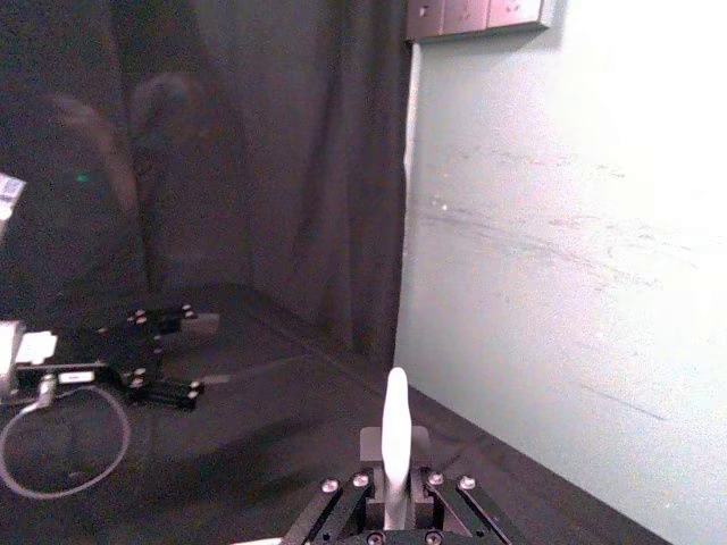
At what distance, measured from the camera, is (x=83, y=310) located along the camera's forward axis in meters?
0.73

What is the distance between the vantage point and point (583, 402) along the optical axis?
2.351 ft

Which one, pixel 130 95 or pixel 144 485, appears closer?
pixel 144 485

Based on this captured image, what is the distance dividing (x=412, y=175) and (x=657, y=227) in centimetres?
45.3

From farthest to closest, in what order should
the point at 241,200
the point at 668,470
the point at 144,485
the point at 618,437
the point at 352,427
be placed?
the point at 241,200, the point at 618,437, the point at 668,470, the point at 352,427, the point at 144,485

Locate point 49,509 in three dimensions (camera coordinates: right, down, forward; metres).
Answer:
(-0.253, 0.190, 0.358)

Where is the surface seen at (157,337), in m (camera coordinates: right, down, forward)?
(-0.179, 0.056, 0.388)

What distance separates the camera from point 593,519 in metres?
0.38

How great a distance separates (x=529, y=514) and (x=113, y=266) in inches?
28.58

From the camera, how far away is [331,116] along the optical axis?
2.765 ft

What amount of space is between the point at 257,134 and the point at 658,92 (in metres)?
0.62

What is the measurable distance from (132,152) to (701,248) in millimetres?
844

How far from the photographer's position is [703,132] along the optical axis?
55.2 cm

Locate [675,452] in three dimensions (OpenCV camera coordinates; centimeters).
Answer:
(44.3, 25.5, 62.9)

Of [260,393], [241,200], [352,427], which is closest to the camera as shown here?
[352,427]

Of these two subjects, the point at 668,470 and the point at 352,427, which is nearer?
the point at 352,427

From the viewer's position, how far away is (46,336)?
13.99 inches

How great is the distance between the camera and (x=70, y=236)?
0.72 meters

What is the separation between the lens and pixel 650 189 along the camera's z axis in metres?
0.60

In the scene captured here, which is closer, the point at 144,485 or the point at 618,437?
the point at 144,485

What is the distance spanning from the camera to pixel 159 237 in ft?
2.62

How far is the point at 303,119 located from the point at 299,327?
1.275ft

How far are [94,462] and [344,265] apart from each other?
24.03 inches
